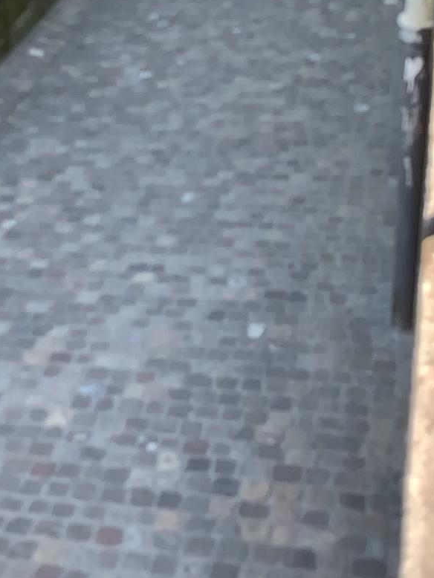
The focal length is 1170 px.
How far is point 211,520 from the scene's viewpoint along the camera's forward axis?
404 cm

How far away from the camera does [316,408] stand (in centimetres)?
456

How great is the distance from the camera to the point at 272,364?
4.84m

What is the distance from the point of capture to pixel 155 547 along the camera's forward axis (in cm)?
393

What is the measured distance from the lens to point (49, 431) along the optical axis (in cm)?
450
